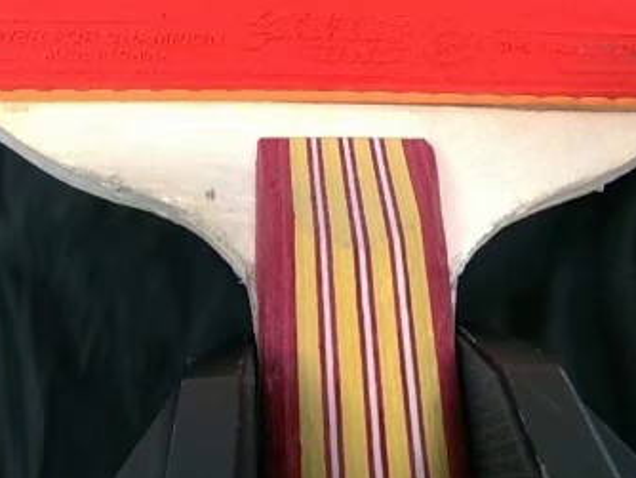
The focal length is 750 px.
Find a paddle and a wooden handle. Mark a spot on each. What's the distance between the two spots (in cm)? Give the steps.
Paddle: at (339, 50), depth ~ 11.4 cm
Wooden handle: at (357, 334), depth ~ 8.8 cm
Gap in the image plane ~ 4.2 cm
Depth gap = 11.4 - 8.8 = 2.6 cm
Total distance = sqrt(gap in the image plane**2 + depth gap**2) = sqrt(4.2**2 + 2.6**2) = 4.9 cm
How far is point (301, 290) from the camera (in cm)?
9.1
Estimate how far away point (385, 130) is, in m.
0.109
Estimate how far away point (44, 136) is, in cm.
10.8
